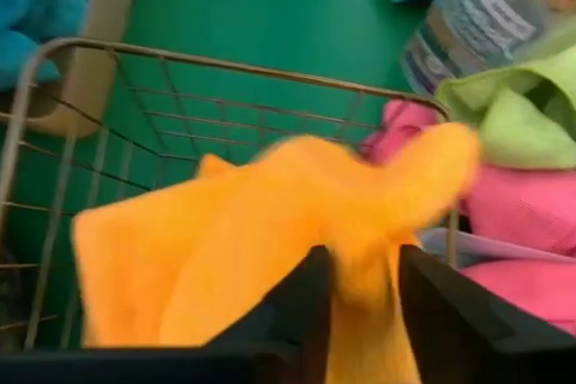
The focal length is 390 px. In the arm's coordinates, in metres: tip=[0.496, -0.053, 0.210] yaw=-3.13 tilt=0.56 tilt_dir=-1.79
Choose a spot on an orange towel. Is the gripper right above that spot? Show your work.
Orange towel: at (145, 250)
Going straight down, the gripper lands at: (361, 269)
Gap right in the image ≈ -0.092 m
Gap up in the image ≈ 0.011 m
Image right, in the arm's axes = (cos(yaw), sin(yaw)) = (cos(-3.13), sin(-3.13)) = (-1.000, -0.012)
Image up, in the arm's axes = (-sin(yaw), cos(yaw)) = (0.012, -1.000)
Move = gap right · image right + gap up · image up = -0.092 · (-1.000, -0.012) + 0.011 · (0.012, -1.000) = (0.092, -0.010) m
Target = tip + move = (0.496, -0.053) + (0.092, -0.010) = (0.588, -0.063) m
Length of the move = √(0.092² + (-0.010)²) = 0.093 m
Lined up (within 0.02 m)? 0.093 ≥ 0.02, so no
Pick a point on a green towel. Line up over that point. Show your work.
Green towel: at (567, 97)
Going straight down, the gripper lands at: (361, 269)
Gap right in the image ≈ 0.177 m
Gap up in the image ≈ 0.122 m
Image right, in the arm's axes = (cos(yaw), sin(yaw)) = (cos(-3.13), sin(-3.13)) = (-1.000, -0.012)
Image up, in the arm's axes = (-sin(yaw), cos(yaw)) = (0.012, -1.000)
Move = gap right · image right + gap up · image up = 0.177 · (-1.000, -0.012) + 0.122 · (0.012, -1.000) = (-0.176, -0.124) m
Target = tip + move = (0.496, -0.053) + (-0.176, -0.124) = (0.320, -0.177) m
Length of the move = √((-0.176)² + (-0.124)²) = 0.215 m
Lined up already (within 0.02 m)? 0.215 ≥ 0.02, so no
